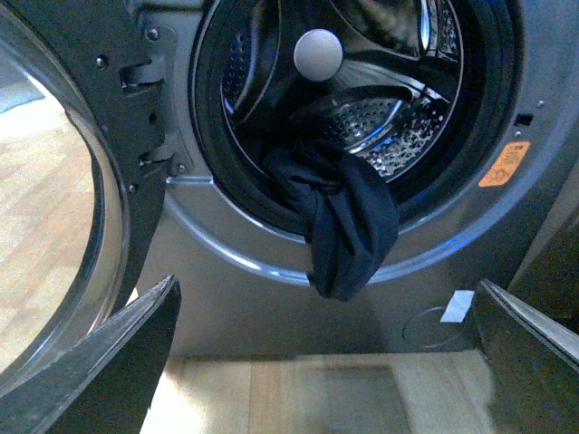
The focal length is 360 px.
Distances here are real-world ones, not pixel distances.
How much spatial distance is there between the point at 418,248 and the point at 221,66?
36.5 cm

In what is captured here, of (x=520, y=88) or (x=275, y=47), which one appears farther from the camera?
(x=275, y=47)

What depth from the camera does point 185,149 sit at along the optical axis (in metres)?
0.408

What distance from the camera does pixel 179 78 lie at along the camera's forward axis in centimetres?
36.3

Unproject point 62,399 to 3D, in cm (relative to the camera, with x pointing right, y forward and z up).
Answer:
(-3.8, 5.9, -3.0)

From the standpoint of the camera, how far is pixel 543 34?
36.6 centimetres

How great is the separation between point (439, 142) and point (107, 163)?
0.429 m

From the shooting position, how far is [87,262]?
337 millimetres

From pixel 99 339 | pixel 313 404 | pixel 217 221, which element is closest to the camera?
pixel 99 339

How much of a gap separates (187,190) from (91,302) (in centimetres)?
16.0

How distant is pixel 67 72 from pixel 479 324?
0.958ft

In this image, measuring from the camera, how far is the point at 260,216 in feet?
1.711

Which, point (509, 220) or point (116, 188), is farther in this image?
point (509, 220)

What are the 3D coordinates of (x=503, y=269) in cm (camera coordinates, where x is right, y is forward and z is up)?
(31.7, 53.1, -7.8)

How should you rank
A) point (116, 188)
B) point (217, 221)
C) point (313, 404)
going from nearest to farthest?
point (116, 188) < point (217, 221) < point (313, 404)

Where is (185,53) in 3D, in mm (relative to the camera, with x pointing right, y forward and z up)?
(-101, 351, 159)

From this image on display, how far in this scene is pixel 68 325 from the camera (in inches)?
12.73

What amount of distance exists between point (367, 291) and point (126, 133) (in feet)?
1.270

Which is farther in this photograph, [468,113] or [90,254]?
[468,113]

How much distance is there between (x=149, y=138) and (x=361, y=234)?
29.7cm

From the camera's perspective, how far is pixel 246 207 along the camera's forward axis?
1.671 ft

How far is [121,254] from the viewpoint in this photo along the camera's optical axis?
37.0 centimetres

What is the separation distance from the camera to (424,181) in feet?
1.716
